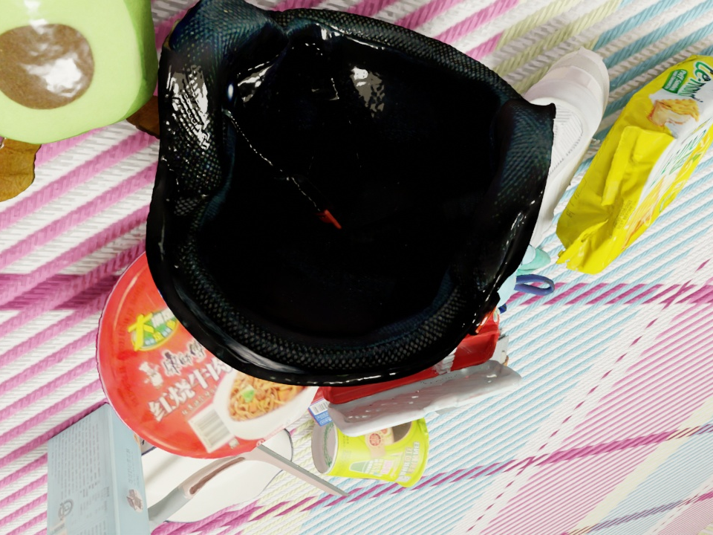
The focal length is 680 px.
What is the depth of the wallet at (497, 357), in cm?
91.9
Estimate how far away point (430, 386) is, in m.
0.65
